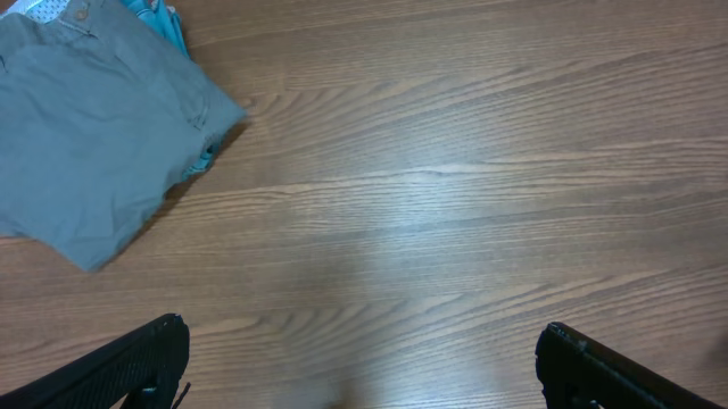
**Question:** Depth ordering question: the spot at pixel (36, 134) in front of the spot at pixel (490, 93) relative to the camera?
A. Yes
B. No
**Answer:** A

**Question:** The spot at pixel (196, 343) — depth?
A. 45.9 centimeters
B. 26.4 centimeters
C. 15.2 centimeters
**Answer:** A

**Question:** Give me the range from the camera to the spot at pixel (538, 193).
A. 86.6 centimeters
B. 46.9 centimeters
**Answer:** B

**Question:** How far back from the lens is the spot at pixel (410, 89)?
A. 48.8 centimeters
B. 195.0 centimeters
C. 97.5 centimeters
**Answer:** A

